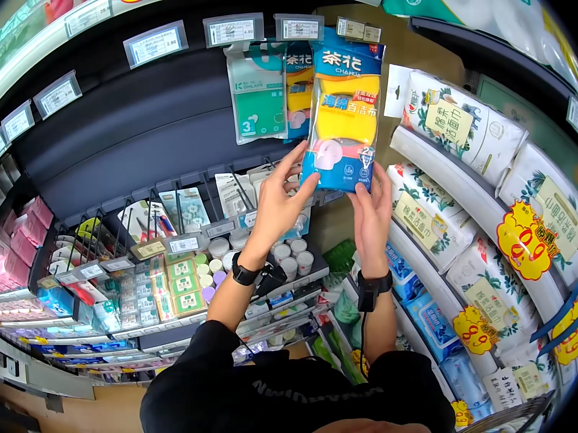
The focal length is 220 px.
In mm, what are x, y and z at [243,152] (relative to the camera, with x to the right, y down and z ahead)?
(-131, -186, 619)

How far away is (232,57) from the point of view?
1.304 ft

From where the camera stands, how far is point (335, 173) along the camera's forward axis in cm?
36.8

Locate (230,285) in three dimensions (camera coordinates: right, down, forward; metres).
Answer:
(-0.103, 0.125, 0.380)

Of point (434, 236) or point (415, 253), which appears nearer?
point (434, 236)

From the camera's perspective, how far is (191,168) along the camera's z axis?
0.569m

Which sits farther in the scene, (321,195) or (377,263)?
(321,195)

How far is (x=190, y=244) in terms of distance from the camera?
17.15 inches

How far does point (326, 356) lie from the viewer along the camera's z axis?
119.9 cm

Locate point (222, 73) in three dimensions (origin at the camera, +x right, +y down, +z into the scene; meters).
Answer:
(-0.146, -0.330, 0.420)

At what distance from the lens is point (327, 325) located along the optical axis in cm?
119.0

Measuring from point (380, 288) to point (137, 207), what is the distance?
653 millimetres

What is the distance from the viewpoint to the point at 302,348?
1.467m

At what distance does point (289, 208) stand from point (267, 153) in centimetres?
36.0

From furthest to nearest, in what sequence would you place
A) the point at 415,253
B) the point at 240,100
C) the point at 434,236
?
the point at 240,100 → the point at 415,253 → the point at 434,236

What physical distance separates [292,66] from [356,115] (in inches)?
9.90

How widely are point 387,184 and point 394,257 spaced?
0.678 ft

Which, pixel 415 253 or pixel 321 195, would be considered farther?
pixel 321 195

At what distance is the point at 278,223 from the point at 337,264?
0.928m

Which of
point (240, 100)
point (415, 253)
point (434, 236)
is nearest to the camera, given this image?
point (434, 236)

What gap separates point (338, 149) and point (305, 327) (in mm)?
1481

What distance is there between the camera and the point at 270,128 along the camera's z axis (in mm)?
546

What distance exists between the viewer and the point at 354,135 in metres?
0.347
